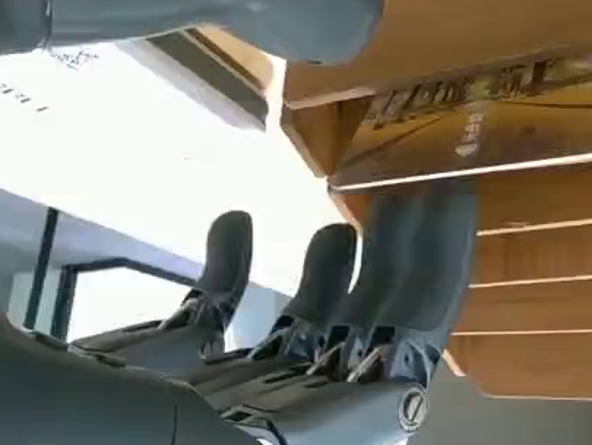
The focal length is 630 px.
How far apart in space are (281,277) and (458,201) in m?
0.562

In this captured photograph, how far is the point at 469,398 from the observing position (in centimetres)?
34.0

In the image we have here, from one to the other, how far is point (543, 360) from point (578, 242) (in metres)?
0.063

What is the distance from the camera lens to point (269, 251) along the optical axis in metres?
0.591

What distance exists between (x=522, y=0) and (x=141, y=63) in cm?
16.1

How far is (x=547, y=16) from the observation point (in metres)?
0.129

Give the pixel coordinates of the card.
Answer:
(491, 119)

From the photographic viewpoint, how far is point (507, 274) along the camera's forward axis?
0.626ft

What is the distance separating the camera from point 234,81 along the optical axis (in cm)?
29.1

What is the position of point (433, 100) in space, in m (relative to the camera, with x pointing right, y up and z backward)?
(0.031, 0.027, -0.139)

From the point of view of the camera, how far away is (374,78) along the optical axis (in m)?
0.149

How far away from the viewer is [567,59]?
125mm

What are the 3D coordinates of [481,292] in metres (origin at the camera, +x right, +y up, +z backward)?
(0.066, -0.025, -0.217)

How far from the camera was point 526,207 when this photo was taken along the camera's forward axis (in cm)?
17.0
